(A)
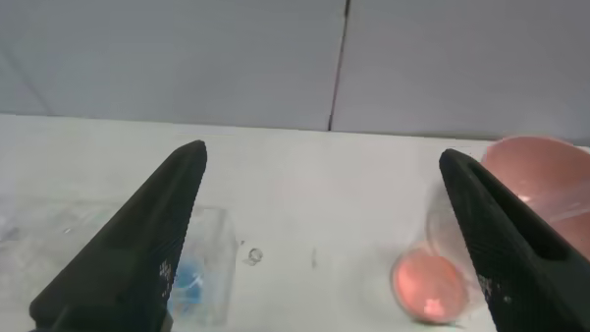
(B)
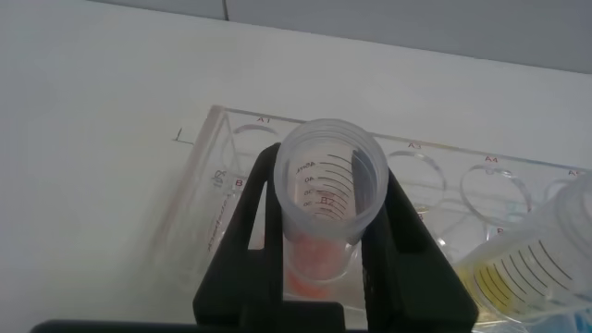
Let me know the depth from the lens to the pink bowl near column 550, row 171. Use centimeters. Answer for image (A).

36.1 cm

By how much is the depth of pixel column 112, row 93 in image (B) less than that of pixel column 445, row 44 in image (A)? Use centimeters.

9.6 cm

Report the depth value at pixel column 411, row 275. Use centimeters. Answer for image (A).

32.1 cm

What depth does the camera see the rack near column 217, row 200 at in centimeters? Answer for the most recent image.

19.9 cm

